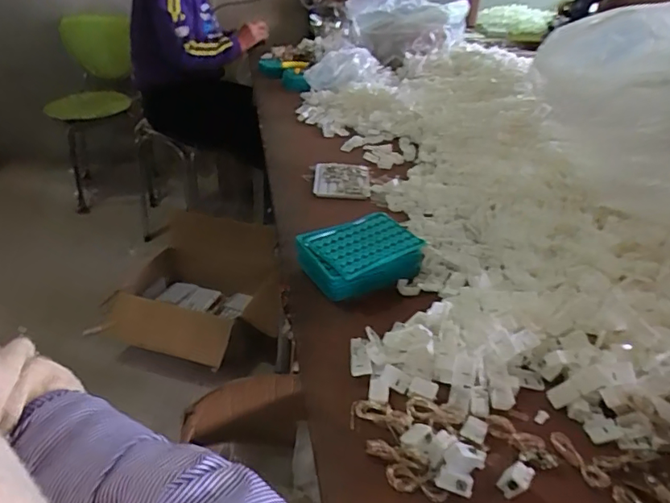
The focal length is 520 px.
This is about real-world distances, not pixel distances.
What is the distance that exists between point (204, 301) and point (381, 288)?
3.908ft

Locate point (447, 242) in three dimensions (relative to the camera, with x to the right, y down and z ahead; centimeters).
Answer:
(16.1, -1.3, 74.4)

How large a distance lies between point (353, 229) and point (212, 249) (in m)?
1.300

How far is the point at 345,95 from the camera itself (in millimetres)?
1313

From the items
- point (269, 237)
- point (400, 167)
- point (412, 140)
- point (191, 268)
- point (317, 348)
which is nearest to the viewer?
point (317, 348)

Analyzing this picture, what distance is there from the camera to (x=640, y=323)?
1.685 feet

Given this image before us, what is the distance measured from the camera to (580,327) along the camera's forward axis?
21.34 inches

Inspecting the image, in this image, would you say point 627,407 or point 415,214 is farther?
point 415,214

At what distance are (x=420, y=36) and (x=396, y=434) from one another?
151.3 centimetres

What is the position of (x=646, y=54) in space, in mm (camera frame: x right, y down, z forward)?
(420, -266, 701)

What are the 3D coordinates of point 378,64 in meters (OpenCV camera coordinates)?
(0.134, -0.581, 1.621)

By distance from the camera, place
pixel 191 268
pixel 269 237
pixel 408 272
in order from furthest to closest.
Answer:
pixel 191 268
pixel 269 237
pixel 408 272

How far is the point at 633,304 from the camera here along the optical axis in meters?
0.545

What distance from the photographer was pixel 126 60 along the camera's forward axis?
8.180 ft

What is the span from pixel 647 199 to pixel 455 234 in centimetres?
24.7

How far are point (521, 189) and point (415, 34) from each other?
3.452 feet

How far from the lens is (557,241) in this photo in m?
0.692

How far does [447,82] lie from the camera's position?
5.097ft

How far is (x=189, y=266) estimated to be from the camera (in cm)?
197.4

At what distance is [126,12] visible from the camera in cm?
224.5

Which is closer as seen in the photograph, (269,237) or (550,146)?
(550,146)

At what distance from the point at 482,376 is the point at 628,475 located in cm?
13.9

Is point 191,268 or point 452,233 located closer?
point 452,233
